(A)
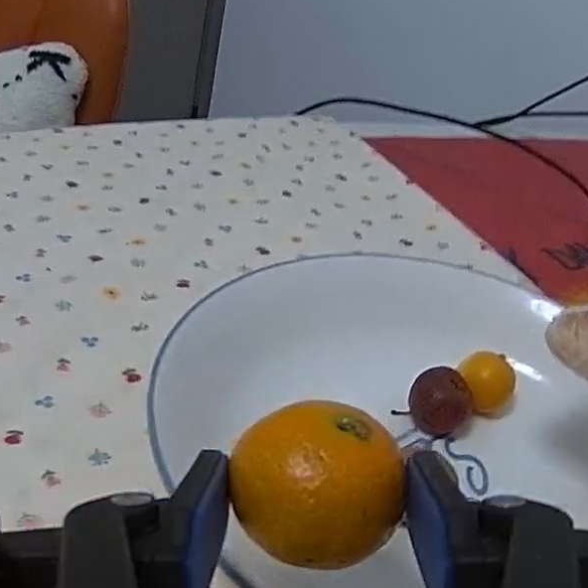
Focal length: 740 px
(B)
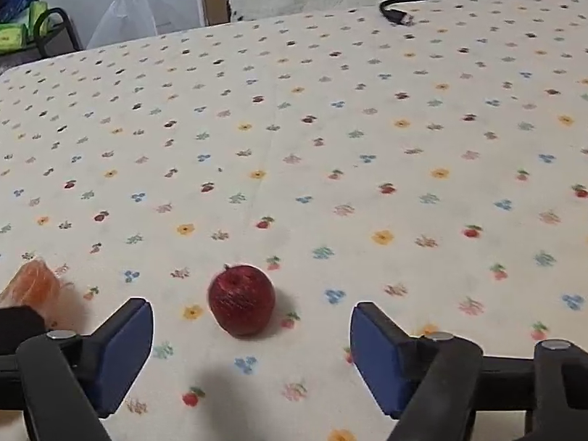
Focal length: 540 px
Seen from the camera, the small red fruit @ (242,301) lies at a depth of eighteen centimetres.
